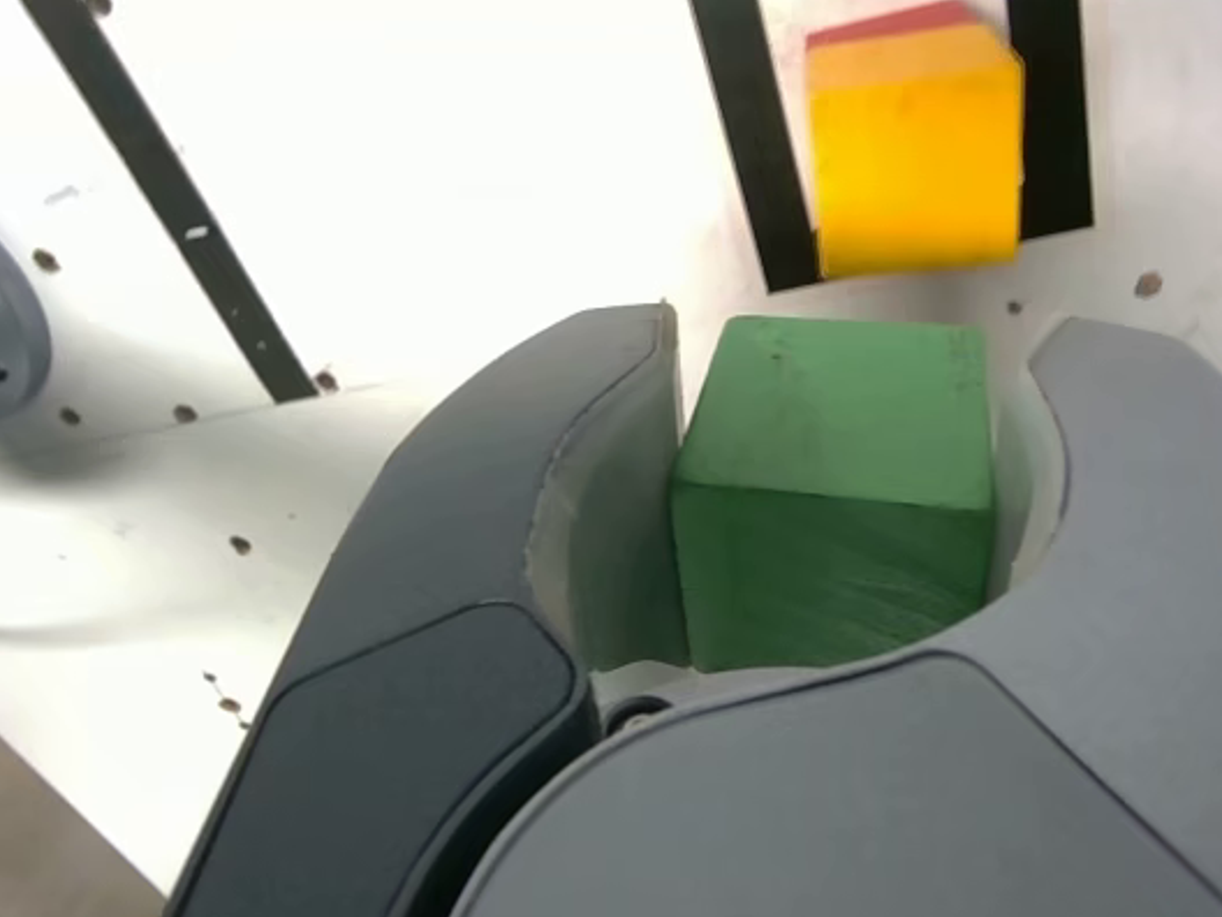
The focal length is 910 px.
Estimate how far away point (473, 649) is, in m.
0.072
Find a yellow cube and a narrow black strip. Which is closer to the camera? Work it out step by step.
Yellow cube: at (915, 89), depth ≈ 16.9 cm
Narrow black strip: at (75, 38), depth ≈ 26.9 cm
Comparison: 16.9 < 26.9
Closer to the camera: yellow cube
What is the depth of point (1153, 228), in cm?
25.9
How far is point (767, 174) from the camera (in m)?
0.266
